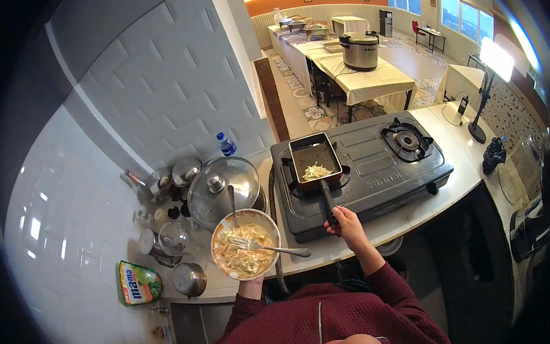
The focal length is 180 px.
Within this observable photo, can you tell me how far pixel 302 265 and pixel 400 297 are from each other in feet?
1.172

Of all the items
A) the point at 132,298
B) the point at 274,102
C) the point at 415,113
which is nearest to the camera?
the point at 132,298

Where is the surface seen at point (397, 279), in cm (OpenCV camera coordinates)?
(28.1, 24.5, 29.4)

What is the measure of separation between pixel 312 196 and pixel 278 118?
51.77 inches

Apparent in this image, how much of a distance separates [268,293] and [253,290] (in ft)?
0.859

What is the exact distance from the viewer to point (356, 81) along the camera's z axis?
1398mm

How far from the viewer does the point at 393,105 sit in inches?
74.31

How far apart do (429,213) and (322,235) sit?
0.465 meters

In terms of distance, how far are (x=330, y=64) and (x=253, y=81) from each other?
48.76 inches

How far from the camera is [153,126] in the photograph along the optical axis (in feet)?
2.132

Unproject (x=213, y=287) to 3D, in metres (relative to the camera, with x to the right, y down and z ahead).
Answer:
(-0.241, 0.450, 0.585)

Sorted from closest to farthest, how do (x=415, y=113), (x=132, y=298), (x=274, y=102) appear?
(x=132, y=298) → (x=415, y=113) → (x=274, y=102)

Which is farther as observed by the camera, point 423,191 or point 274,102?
point 274,102

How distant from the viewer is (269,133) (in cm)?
83.8

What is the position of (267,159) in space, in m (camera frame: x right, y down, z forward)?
(-0.035, -0.056, 0.851)

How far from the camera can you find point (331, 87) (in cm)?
226.7

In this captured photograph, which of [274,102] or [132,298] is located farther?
[274,102]

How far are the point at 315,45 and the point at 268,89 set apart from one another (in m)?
1.390

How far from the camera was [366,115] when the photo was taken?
2107 mm

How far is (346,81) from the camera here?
1.465 meters

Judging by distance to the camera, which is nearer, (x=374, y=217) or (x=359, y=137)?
(x=374, y=217)

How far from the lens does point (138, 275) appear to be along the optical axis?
1.738 ft

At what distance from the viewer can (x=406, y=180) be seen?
50.5 centimetres
